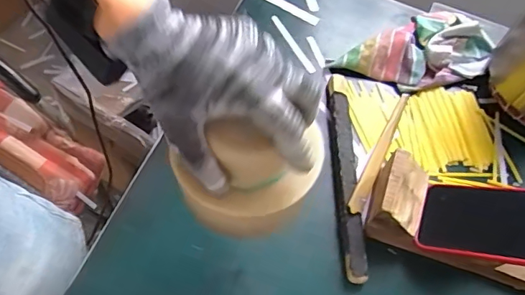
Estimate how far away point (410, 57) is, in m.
0.630
